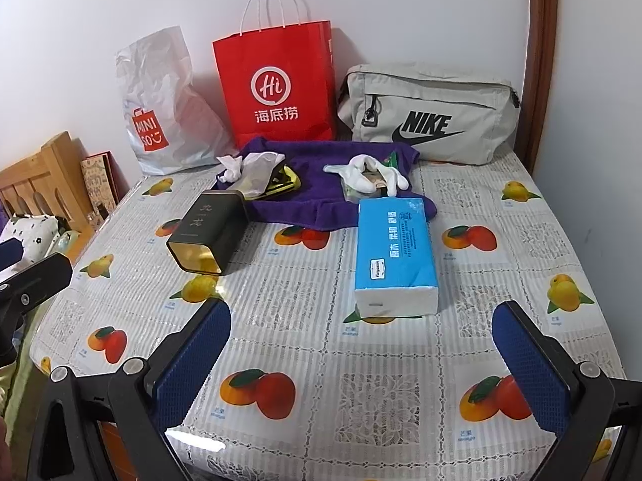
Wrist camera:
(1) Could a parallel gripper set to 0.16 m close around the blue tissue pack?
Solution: yes
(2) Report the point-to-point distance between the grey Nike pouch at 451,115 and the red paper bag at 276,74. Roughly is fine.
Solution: 0.36 m
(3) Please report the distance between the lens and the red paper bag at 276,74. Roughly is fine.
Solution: 0.56 m
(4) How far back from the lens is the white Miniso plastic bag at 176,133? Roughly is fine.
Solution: 0.54 m
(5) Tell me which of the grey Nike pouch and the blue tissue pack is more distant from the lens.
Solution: the grey Nike pouch
